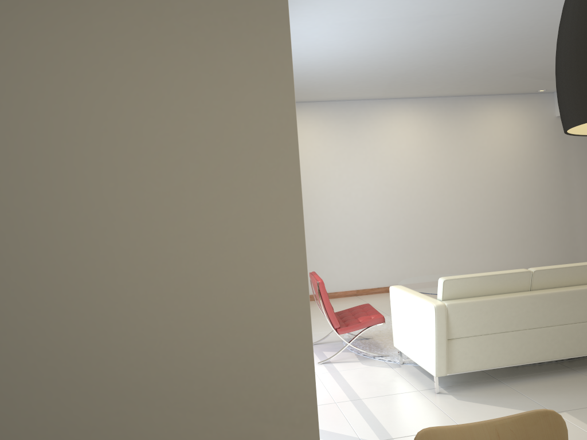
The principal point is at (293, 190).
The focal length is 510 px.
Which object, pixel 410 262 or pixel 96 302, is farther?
pixel 410 262

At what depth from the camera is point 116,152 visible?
6.77 feet

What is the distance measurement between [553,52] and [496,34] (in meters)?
1.40

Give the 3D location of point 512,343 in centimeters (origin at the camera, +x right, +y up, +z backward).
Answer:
(176, -124, -408)

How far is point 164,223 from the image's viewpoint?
2087 millimetres

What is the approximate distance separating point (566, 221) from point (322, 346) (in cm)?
574

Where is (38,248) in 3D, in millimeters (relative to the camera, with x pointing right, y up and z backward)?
(-1005, -230, -2002)

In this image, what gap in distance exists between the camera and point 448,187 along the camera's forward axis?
28.1ft

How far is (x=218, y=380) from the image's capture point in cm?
210

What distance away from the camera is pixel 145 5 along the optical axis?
2103 mm

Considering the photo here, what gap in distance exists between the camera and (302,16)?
4.37m

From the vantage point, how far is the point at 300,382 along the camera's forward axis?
216 cm

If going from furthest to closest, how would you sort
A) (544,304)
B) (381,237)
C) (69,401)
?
(381,237) > (544,304) > (69,401)

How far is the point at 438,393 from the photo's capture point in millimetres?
4049

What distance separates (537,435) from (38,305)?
184 cm

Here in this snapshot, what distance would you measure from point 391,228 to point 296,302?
252 inches

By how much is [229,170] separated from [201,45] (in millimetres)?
539

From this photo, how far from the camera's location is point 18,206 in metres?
2.00

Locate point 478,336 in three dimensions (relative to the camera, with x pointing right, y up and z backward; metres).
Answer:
(1.47, -1.16, -4.02)

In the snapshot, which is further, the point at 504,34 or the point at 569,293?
the point at 504,34

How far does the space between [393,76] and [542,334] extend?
3.92 m

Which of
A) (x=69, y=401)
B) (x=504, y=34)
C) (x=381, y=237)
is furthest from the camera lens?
(x=381, y=237)

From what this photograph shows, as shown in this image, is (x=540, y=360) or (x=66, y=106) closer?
(x=66, y=106)
